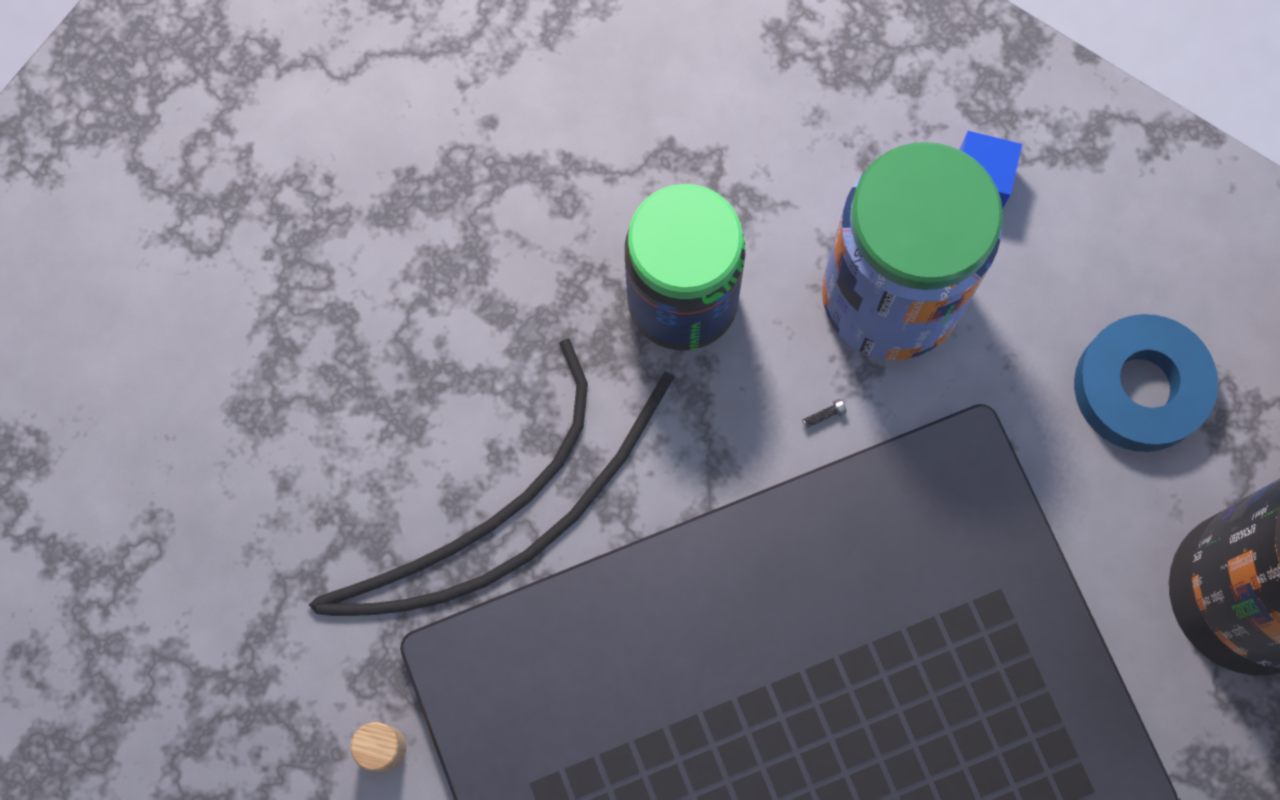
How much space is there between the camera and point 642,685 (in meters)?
0.844

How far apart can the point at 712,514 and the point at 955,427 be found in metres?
0.138

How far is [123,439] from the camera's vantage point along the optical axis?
2.927 feet

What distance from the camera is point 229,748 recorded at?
0.850m

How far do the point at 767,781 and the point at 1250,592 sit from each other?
0.252m

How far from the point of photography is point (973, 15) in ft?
3.113

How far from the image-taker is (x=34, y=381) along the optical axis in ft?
2.956

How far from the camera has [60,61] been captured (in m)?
0.949

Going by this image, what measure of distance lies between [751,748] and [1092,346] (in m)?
0.281

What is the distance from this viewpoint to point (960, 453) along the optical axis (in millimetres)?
872

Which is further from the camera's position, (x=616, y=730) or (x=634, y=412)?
(x=634, y=412)

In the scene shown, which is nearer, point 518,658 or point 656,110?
point 518,658

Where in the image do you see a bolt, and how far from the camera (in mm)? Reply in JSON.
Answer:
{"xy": [825, 414], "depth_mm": 883}

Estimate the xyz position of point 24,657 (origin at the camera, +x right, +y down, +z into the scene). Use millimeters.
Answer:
(-324, 136, 863)

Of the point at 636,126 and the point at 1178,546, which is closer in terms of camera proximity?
the point at 1178,546

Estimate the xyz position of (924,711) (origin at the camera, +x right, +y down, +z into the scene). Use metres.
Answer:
(0.145, 0.159, 0.838)

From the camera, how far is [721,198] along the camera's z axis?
0.814 meters

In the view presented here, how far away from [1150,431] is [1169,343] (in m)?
0.050
